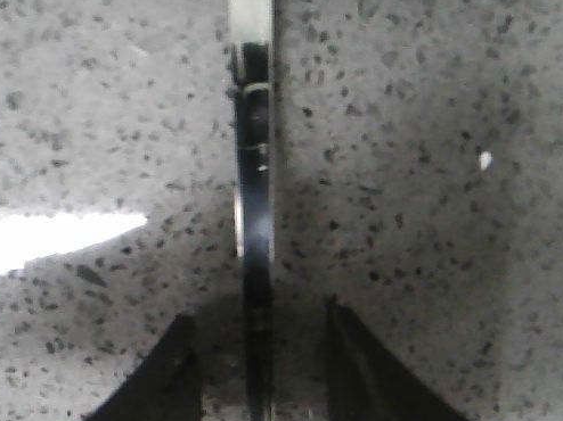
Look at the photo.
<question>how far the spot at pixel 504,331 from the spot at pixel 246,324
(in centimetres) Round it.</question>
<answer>~6 centimetres</answer>
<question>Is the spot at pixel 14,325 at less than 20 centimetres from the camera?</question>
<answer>yes</answer>
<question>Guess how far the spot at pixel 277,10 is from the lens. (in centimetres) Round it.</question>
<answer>~11 centimetres</answer>
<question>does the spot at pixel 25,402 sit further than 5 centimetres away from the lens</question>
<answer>yes</answer>
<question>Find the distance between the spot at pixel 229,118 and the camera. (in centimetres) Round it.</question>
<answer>~11 centimetres</answer>
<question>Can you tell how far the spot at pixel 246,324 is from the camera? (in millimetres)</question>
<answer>~124 millimetres</answer>
